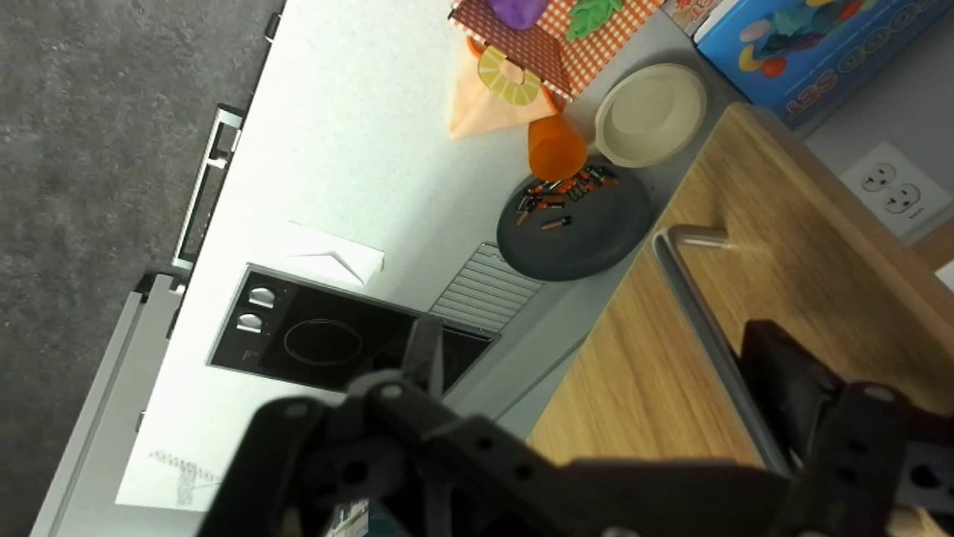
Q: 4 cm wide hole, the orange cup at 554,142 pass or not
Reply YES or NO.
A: NO.
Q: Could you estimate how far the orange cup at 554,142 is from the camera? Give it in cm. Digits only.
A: 73.2
